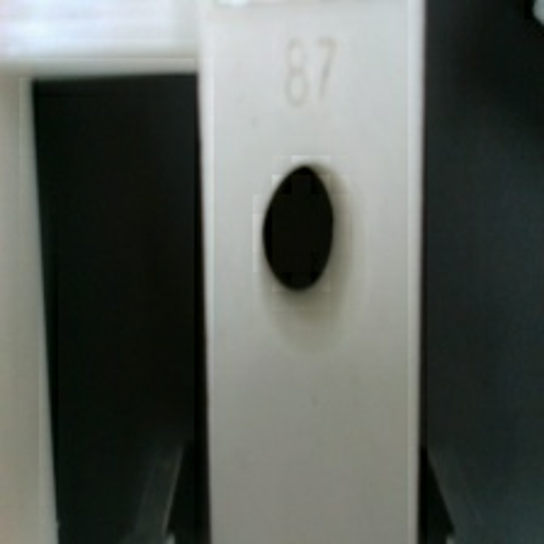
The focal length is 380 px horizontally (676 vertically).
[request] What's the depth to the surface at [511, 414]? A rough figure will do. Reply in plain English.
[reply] It's roughly 3 inches from the lens.
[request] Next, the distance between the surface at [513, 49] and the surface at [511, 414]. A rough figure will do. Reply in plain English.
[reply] 2 inches or so.
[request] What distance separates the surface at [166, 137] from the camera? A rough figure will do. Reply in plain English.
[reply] It's 3 inches away.
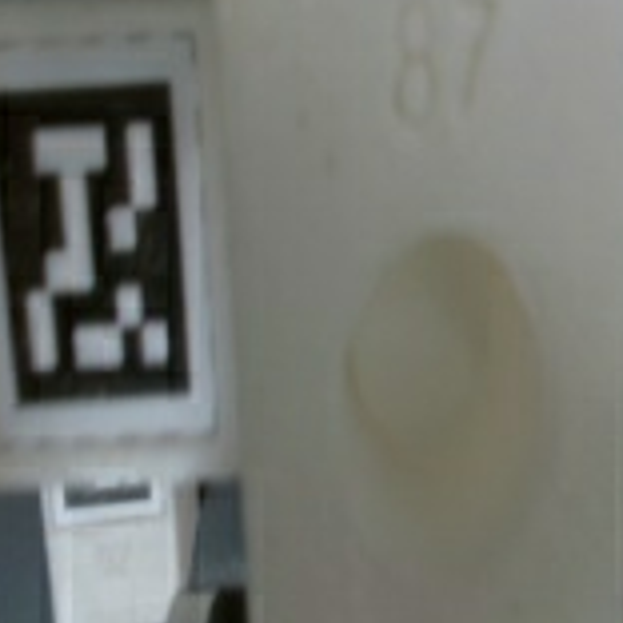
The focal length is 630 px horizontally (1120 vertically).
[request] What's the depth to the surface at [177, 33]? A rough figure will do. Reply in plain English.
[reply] It's roughly 3 inches from the lens.
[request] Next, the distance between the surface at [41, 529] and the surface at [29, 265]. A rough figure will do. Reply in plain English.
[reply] 5 inches or so.
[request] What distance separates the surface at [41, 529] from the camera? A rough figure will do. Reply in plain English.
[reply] It's 8 inches away.
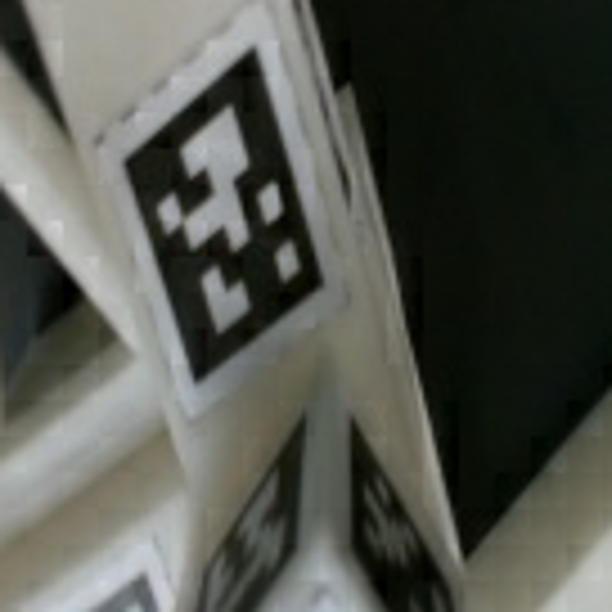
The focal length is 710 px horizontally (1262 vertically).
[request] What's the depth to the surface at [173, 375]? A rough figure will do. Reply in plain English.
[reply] It's roughly 4 inches from the lens.
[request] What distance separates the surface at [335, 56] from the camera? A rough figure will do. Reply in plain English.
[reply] It's 8 inches away.
